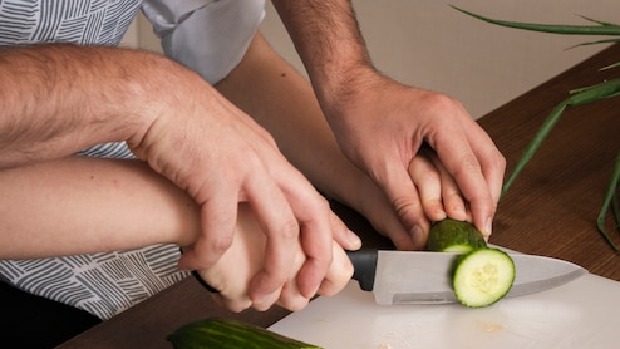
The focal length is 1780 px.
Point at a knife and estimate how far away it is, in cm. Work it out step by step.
Location: (437, 274)
Edges: (354, 274), (585, 271)
Size in the image = √((585 − 354)² + (274 − 271)²) = 231 px
True size ≈ 19.2 cm
Depth = focal length × true size ÷ size in the image = 1780 × 19.2 ÷ 231 = 147.9 cm
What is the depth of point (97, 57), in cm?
132.9
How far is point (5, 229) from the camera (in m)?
1.381
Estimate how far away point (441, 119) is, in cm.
157.2
